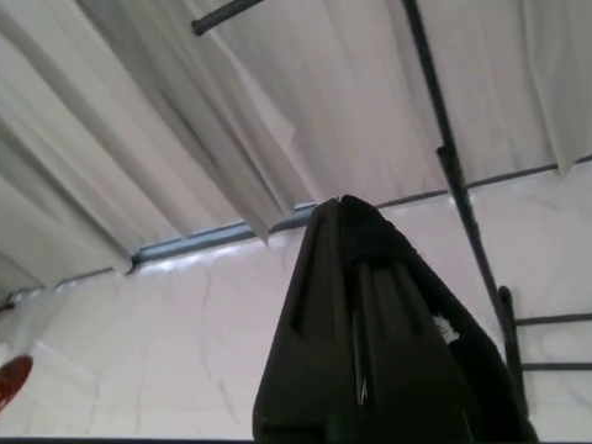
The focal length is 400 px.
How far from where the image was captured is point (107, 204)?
2294mm

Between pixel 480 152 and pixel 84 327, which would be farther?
pixel 84 327

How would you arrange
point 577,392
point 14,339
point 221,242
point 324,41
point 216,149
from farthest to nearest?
point 14,339 → point 221,242 → point 216,149 → point 324,41 → point 577,392

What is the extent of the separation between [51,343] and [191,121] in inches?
65.05

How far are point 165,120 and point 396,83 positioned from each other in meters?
0.852

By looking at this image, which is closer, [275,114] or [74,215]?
[275,114]

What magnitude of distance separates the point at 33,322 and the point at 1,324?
395mm

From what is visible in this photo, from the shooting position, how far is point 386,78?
4.735ft

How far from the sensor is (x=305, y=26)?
1.373 meters

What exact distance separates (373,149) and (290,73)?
1.535 feet

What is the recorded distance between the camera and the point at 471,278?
1383 mm

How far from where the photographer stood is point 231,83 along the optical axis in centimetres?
155.0

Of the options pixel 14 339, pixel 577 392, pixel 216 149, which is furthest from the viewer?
pixel 14 339

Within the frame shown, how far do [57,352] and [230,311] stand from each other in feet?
3.858

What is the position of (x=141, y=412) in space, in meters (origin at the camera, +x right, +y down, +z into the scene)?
(-0.640, 0.791, 1.664)

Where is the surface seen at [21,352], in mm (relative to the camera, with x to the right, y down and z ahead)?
(-1665, 791, 2454)

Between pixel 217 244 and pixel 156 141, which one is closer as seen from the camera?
pixel 156 141

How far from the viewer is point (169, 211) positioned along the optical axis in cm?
225.0

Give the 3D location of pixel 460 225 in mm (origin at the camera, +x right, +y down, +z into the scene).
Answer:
(653, 12, 1566)

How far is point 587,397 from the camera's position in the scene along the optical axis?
0.982 metres

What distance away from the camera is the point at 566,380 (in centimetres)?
102.9

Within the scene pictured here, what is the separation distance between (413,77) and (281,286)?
995mm

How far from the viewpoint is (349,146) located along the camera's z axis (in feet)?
5.563
